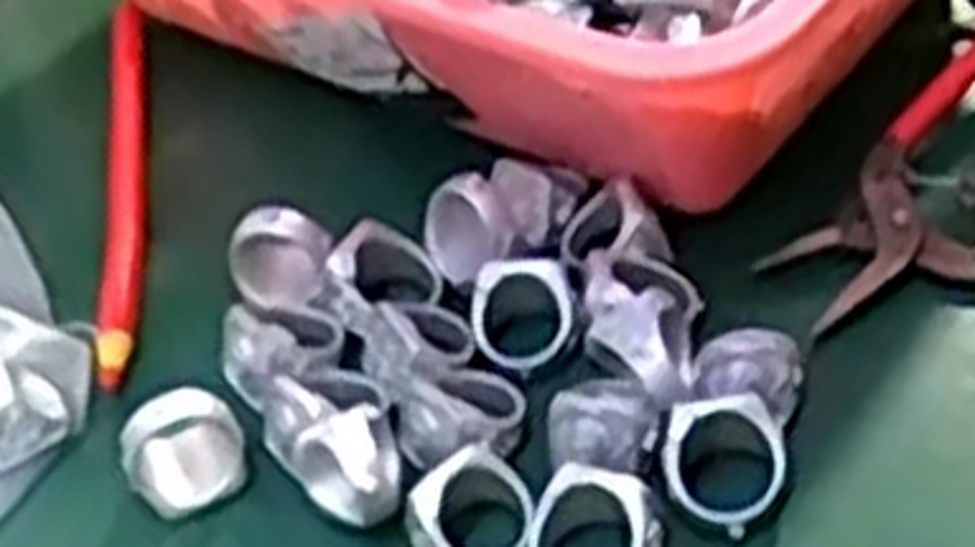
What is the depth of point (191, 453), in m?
0.40
